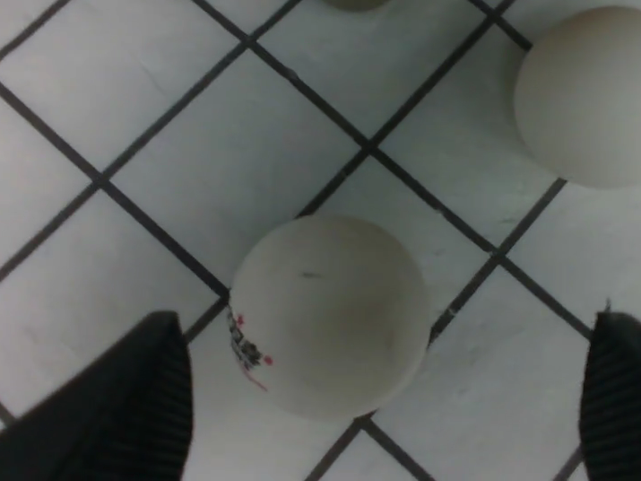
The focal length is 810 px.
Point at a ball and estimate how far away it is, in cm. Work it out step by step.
Position in the image: (609, 80)
Endpoints: (609, 7), (609, 188)
Size in the image = 188 − 7 = 181 px
Physical size ≈ 4.0 cm
Depth = focal length × physical size / size in the image = 810 × 4.0 / 181 = 17.9 cm
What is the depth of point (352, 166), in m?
0.188
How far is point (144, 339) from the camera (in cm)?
10.4
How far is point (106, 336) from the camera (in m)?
0.169
